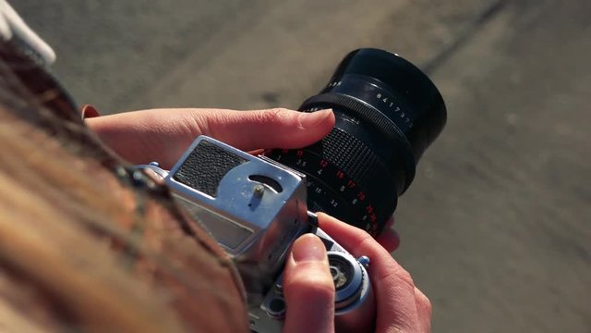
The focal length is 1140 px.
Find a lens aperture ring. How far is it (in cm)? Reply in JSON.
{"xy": [378, 125], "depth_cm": 64.0}
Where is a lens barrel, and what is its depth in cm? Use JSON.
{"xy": [369, 138], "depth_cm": 63.6}
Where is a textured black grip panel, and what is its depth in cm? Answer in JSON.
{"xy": [207, 167], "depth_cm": 51.6}
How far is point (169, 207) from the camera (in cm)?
38.4
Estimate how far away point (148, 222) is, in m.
0.375
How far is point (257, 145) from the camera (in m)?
0.660
